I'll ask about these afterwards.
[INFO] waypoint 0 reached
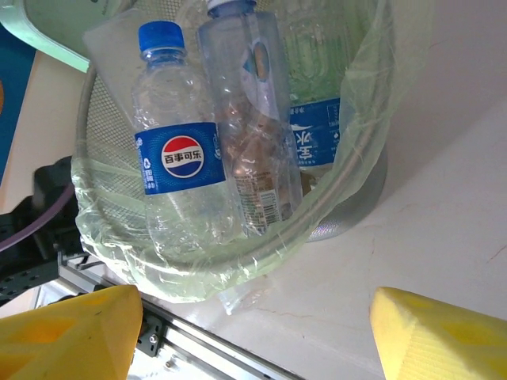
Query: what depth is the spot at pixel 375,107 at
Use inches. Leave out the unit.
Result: 6.4
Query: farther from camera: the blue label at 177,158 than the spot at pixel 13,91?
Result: no
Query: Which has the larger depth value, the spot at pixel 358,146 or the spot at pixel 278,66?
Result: spot at pixel 278,66
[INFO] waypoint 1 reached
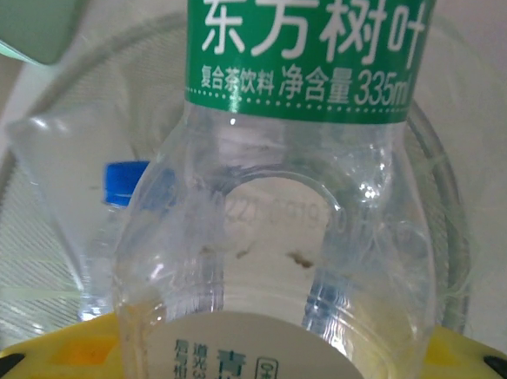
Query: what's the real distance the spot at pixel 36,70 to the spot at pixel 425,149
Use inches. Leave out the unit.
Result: 26.5
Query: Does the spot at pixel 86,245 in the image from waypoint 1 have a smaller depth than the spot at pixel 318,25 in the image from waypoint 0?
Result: yes
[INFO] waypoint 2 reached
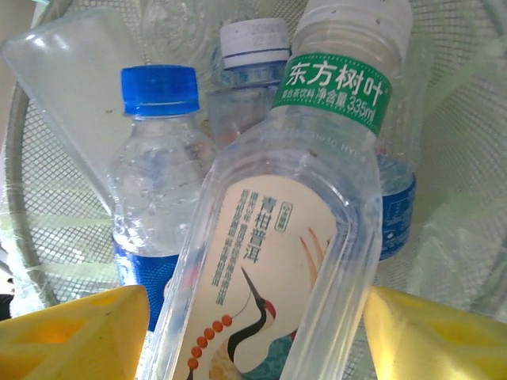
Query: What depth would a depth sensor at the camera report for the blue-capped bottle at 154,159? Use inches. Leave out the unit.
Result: 4.8
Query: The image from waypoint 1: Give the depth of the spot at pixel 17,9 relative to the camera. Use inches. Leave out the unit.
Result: 19.3
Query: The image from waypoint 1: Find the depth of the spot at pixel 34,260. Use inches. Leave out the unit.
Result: 8.3
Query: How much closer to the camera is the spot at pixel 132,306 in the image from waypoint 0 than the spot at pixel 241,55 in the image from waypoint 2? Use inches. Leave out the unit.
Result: 1.2
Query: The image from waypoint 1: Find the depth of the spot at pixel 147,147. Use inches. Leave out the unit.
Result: 9.4
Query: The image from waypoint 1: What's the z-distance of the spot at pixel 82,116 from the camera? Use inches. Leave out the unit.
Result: 7.9
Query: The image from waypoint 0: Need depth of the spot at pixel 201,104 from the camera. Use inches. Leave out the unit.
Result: 7.9
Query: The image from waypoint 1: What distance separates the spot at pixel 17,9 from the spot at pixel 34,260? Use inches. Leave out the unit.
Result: 18.2
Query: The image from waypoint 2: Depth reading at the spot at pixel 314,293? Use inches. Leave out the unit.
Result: 3.3
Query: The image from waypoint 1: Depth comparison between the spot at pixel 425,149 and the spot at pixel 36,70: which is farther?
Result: spot at pixel 36,70
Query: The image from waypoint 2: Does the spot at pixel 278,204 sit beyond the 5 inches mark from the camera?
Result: no
